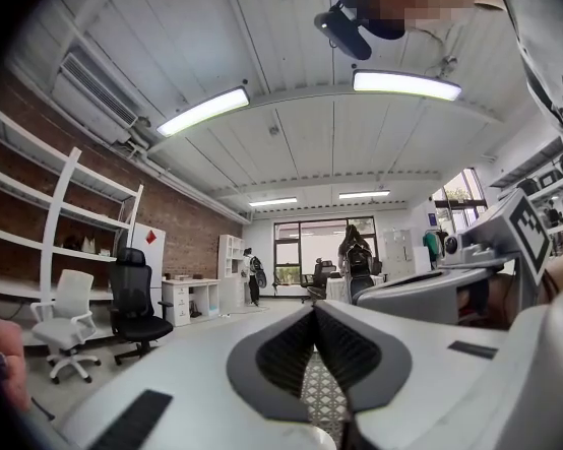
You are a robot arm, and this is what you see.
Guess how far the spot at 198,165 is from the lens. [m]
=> Maybe 2.455 meters.
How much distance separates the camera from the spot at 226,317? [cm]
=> I'd estimate 239.1 centimeters.
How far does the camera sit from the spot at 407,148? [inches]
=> It's 68.2 inches away.
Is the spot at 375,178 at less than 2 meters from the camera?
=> no
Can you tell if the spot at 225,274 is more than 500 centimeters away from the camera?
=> no
